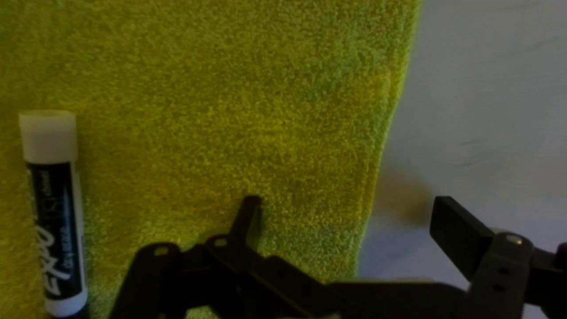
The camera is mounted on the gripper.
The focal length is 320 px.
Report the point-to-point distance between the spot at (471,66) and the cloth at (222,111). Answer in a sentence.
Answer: The distance from the spot at (471,66) to the cloth at (222,111) is 11.3 centimeters.
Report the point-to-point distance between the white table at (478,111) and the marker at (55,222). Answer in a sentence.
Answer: The distance from the white table at (478,111) to the marker at (55,222) is 19.5 centimeters.
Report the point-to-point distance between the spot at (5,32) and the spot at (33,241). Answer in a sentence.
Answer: The distance from the spot at (5,32) to the spot at (33,241) is 9.6 centimeters.
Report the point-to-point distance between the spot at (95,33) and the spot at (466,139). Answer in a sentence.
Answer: The distance from the spot at (95,33) to the spot at (466,139) is 17.0 centimeters.
